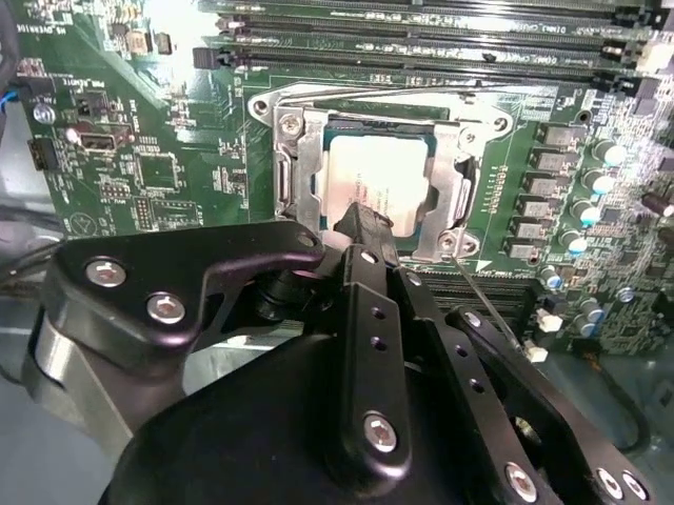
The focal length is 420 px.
- At what distance from the camera does the square socket at pixel (x=293, y=158) appear? Answer in mm.
- about 171 mm
- Depth of point (x=311, y=237) from the viewer? Answer in mm.
- about 116 mm
- Where along the depth axis is the cpu at pixel (x=369, y=174), counting from the camera? Answer in mm.
- about 169 mm
- point (x=416, y=135) vs point (x=64, y=322), which is further away
- point (x=416, y=135)
- What distance is there between the cpu at pixel (x=369, y=174) and the square socket at pixel (x=293, y=158)? Answer in mm.
- about 32 mm
- From the camera, how far is point (x=441, y=457)? Answer in mm.
- about 73 mm
